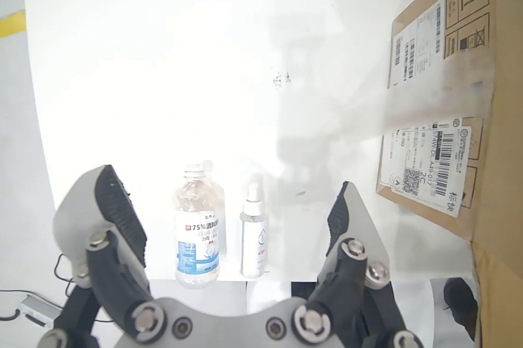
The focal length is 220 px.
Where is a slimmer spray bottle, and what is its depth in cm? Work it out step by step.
Position in the image: (254, 232)
Edge pixels: (254, 174), (254, 278)
Size in pixels = 278 - 174 = 104 px
True size ≈ 15.5 cm
Distance from the camera = focal length * true size / size in pixels = 220 * 15.5 / 104 = 32.8 cm
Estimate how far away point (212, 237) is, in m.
0.31
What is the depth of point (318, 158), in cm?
31.7
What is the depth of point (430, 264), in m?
0.32
